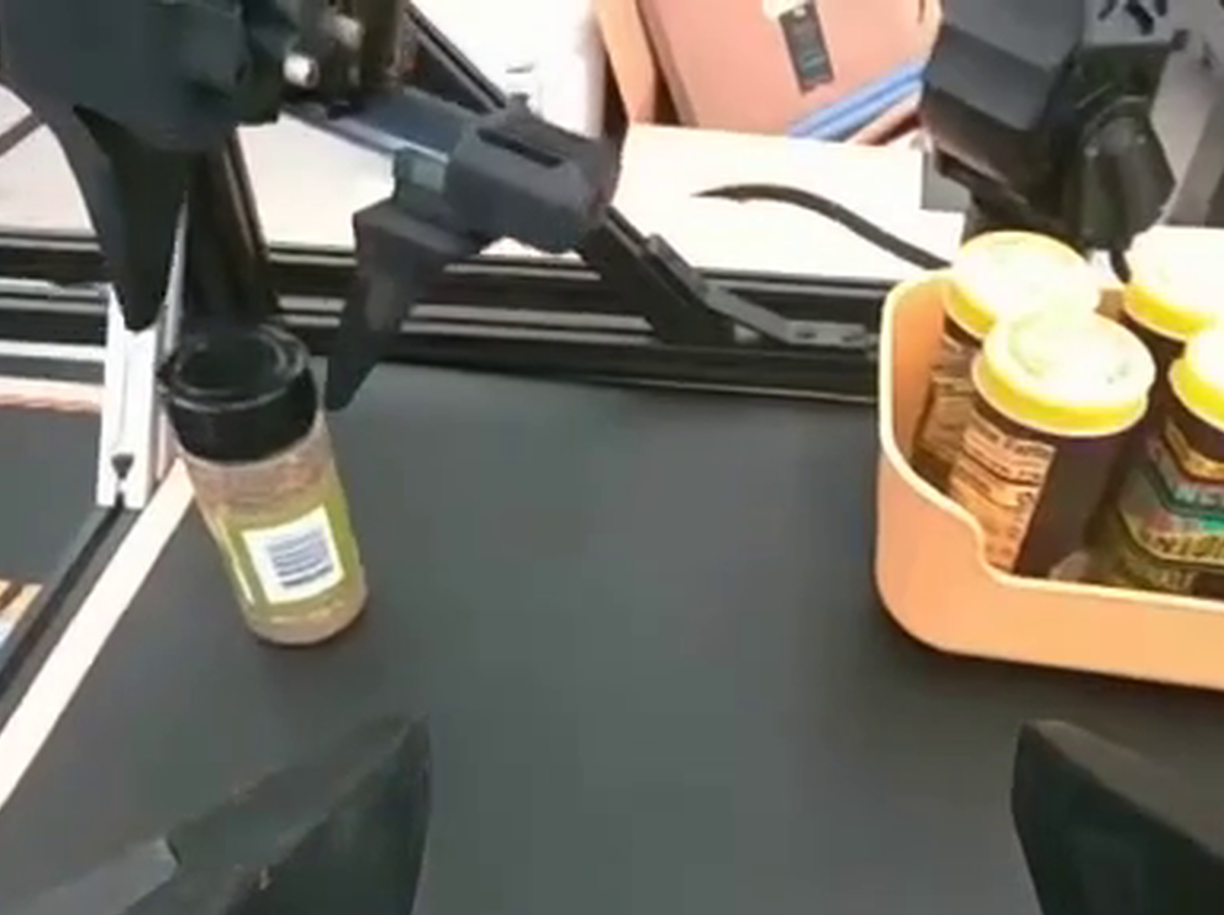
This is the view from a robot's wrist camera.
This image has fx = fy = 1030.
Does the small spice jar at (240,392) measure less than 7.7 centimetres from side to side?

yep

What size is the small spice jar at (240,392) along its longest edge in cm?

10.8 centimetres

